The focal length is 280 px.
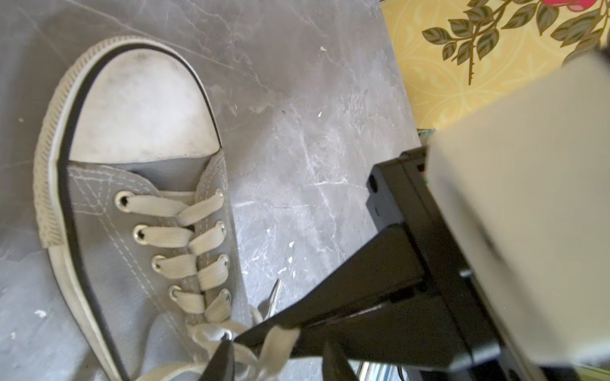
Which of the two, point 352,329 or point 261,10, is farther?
point 261,10

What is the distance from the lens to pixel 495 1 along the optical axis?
44.3 centimetres

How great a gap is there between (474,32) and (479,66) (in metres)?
0.052

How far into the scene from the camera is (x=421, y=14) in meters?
0.490

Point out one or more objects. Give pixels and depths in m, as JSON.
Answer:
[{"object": "shoe", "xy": [131, 231], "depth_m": 0.119}]

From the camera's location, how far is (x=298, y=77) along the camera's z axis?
10.65 inches

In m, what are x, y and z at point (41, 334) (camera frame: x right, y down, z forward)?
(-0.121, 0.062, 0.115)

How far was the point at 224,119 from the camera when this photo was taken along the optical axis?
0.662ft

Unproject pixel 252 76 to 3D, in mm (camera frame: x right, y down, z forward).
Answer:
(-43, -86, 225)

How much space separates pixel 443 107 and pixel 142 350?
1.986 ft

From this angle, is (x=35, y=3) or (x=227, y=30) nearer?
(x=35, y=3)

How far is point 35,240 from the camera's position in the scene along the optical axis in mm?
115

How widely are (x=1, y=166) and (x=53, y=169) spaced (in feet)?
0.101

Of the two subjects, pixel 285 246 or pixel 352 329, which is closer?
pixel 352 329

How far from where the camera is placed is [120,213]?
115mm

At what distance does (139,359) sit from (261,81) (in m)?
0.199

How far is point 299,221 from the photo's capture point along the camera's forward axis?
0.868 feet

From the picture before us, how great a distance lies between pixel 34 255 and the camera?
114mm
